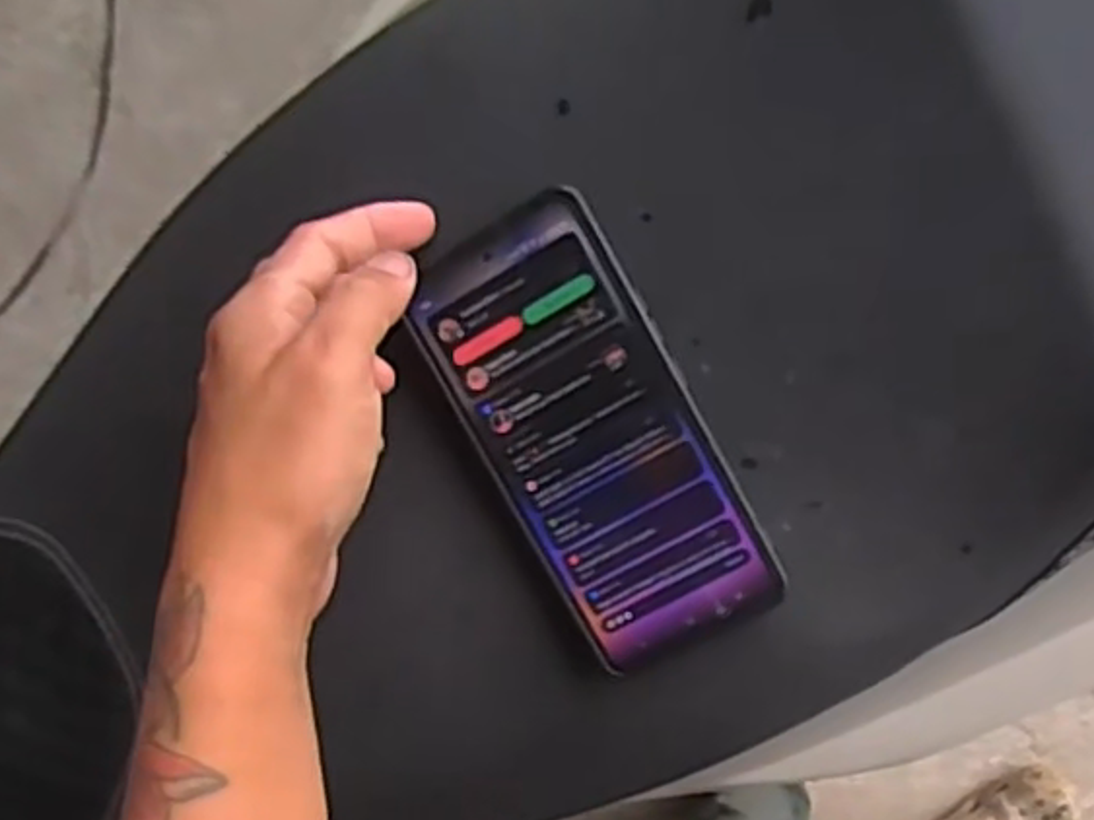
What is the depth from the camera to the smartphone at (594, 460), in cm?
39.3
